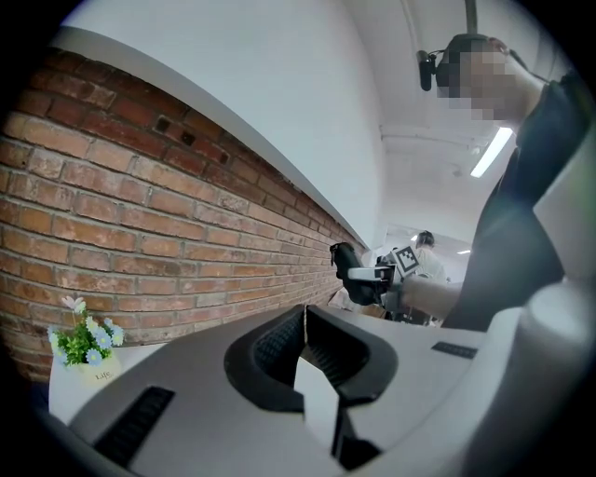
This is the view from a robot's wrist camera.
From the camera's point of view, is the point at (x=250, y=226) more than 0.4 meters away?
yes
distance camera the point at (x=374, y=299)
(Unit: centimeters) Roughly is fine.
30 centimeters
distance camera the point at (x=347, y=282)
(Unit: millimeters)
328 millimeters
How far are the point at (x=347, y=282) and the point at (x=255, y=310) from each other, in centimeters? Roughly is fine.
52 centimeters
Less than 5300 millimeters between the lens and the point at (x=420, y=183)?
yes
